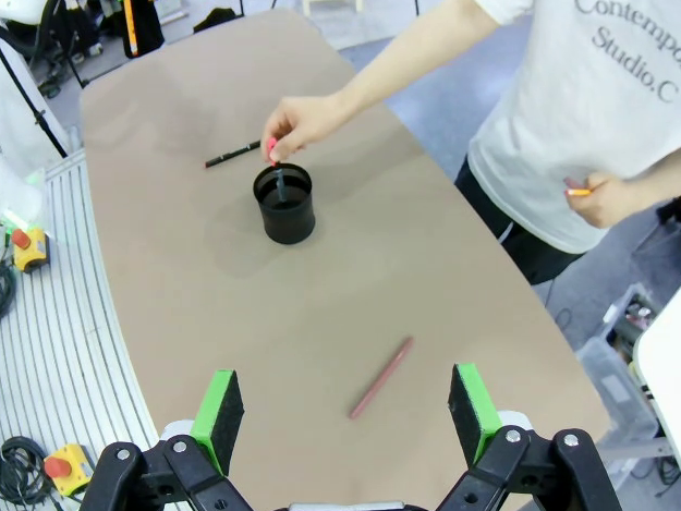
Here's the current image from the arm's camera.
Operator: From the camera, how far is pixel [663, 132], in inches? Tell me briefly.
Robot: In camera coordinates, pixel [663, 132] has a depth of 15.4 in.
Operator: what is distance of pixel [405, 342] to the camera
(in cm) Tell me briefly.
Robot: Pixel [405, 342] has a depth from the camera of 54.0 cm.
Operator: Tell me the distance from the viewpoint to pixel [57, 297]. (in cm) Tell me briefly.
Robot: Along the camera's viewing axis, pixel [57, 297] is 69.8 cm out.
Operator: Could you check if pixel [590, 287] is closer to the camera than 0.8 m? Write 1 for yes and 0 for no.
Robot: 0
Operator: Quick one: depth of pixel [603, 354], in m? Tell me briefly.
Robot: Pixel [603, 354] is at a depth of 1.290 m.
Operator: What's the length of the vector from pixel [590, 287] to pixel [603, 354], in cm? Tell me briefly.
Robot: The actual distance between pixel [590, 287] and pixel [603, 354] is close to 41.7 cm.
